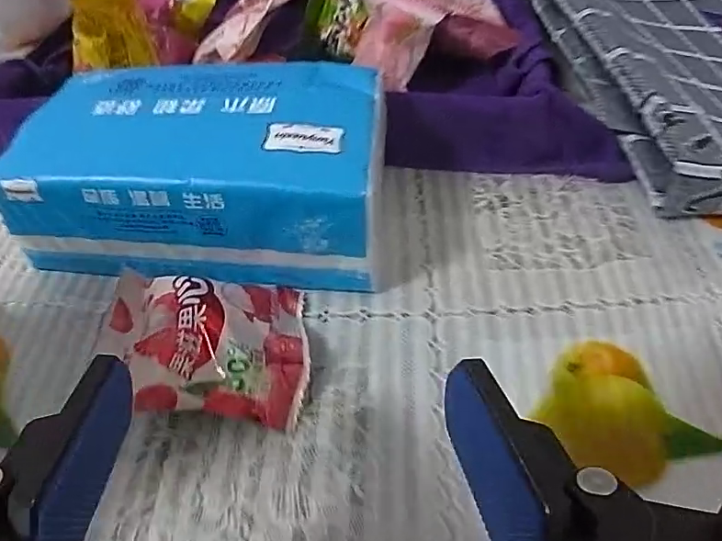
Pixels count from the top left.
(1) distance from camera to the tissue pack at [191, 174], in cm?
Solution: 19.0
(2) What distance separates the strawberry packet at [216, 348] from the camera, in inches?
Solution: 7.0
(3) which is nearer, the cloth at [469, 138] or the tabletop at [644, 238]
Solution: tabletop
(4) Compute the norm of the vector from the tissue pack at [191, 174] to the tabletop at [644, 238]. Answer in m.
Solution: 0.195
